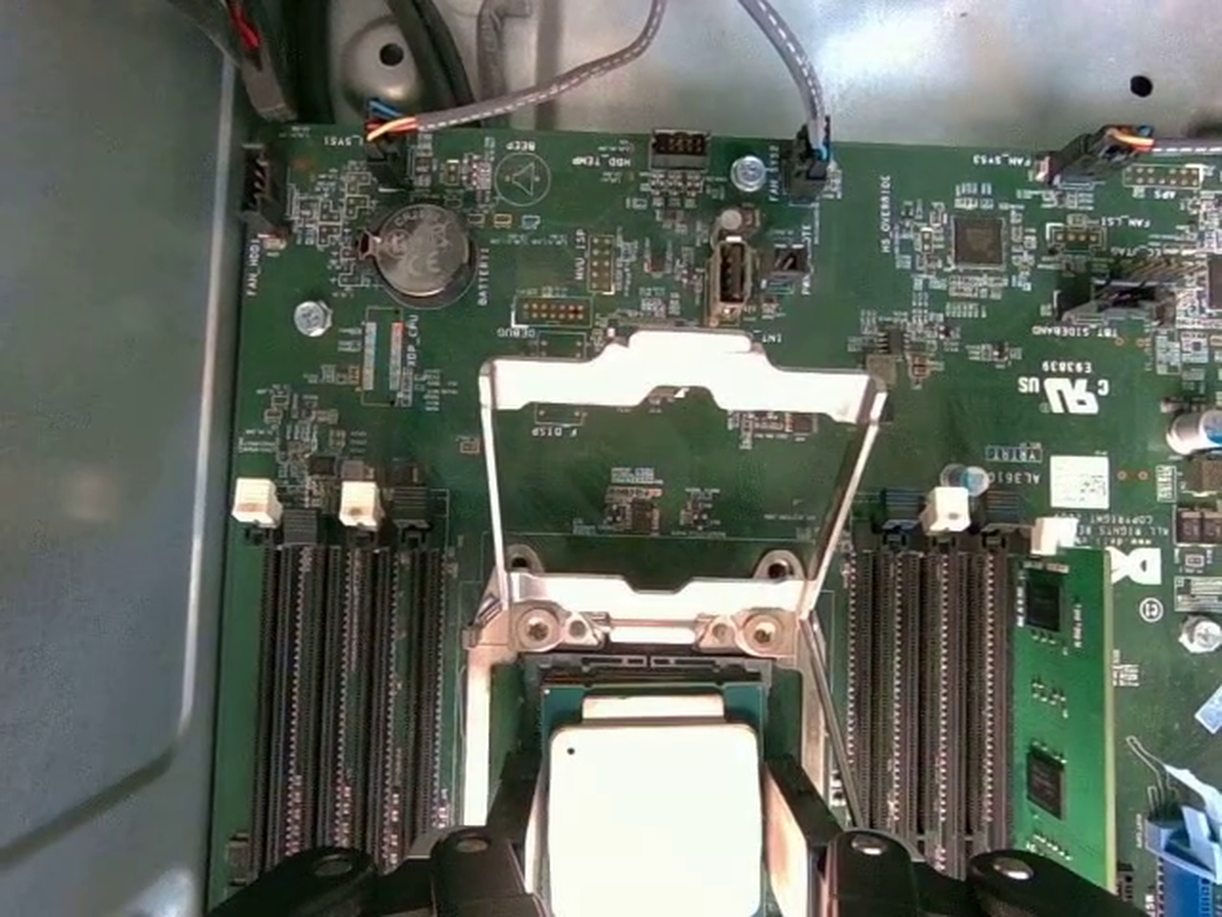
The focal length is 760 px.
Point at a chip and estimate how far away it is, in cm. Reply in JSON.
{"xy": [978, 234], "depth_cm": 16.8}
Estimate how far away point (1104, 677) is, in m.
0.13
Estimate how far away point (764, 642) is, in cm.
15.6
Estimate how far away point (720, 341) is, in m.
0.11
